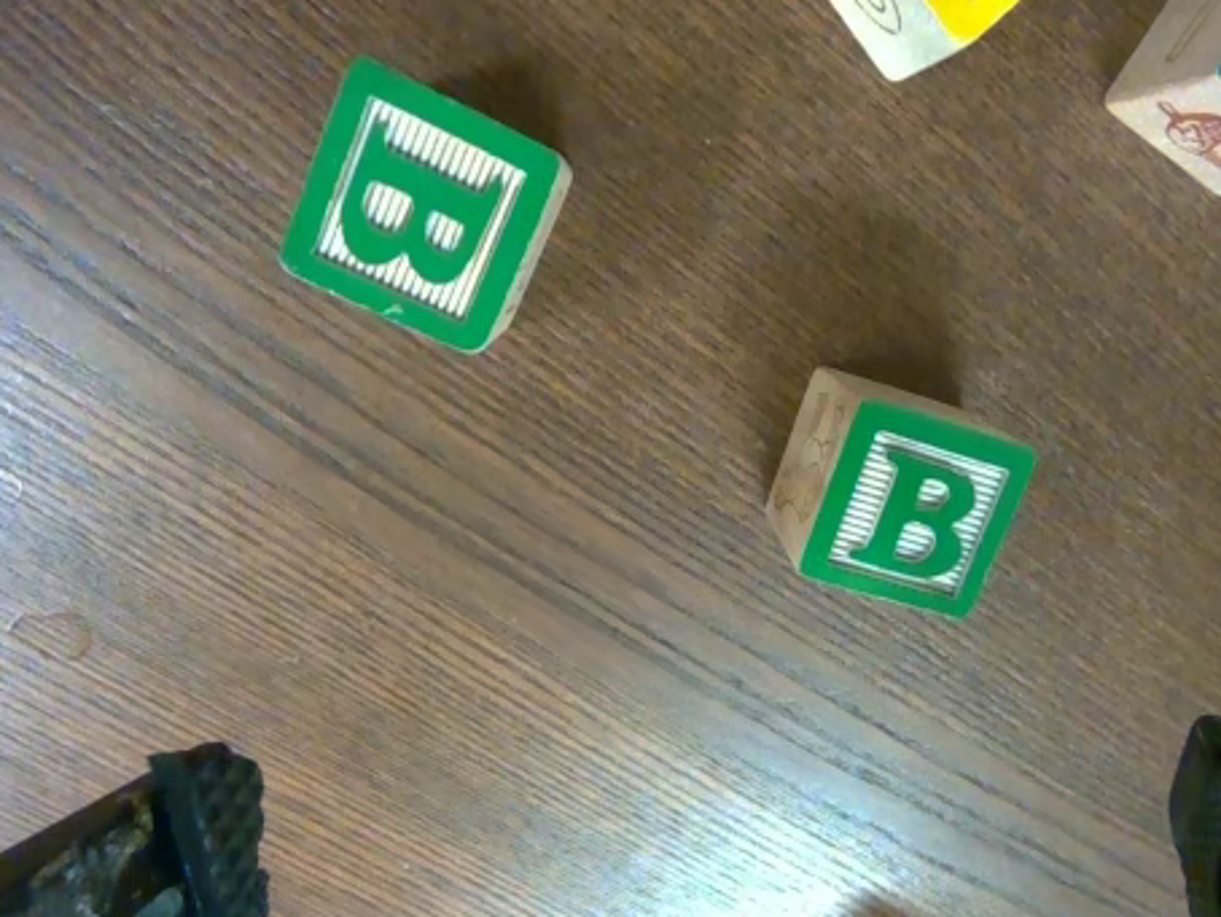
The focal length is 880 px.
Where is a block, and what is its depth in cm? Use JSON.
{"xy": [434, 186], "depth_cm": 11.7}
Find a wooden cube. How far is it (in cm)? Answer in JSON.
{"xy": [923, 38], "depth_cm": 12.4}
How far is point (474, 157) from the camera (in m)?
0.116
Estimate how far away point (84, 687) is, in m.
0.164
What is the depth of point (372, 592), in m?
0.164
